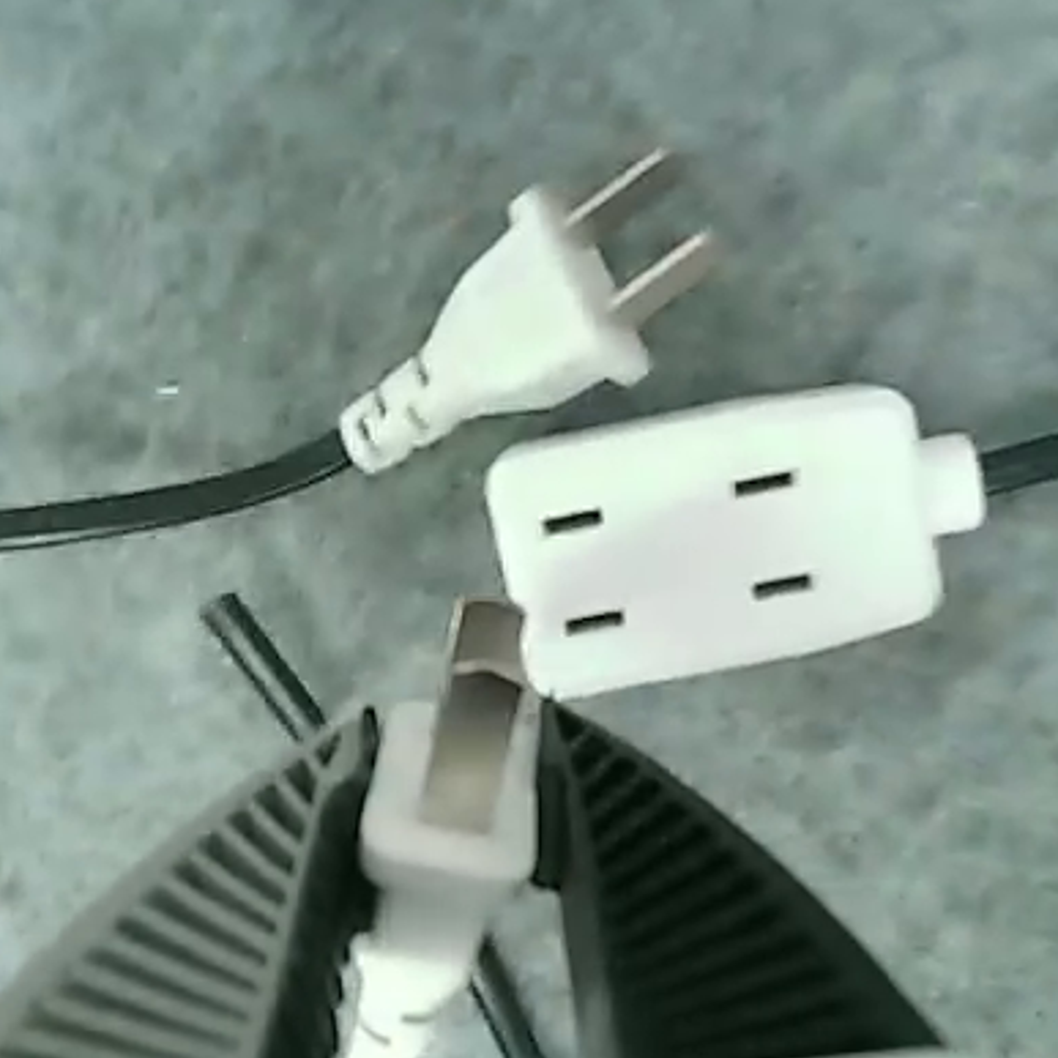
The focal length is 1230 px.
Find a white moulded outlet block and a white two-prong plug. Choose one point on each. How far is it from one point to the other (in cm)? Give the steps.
White moulded outlet block: at (717, 537), depth: about 14.5 cm
White two-prong plug: at (444, 799), depth: about 10.9 cm
Offset across the image: about 3.8 cm
Depth offset = 14.5 - 10.9 = 3.6 cm
Straight-line distance = sqrt(offset across the image^2 + depth offset^2) = sqrt(3.8^2 + 3.6^2) = 5.2 cm
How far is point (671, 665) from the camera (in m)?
0.15
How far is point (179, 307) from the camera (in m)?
0.17
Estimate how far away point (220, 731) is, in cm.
18.0
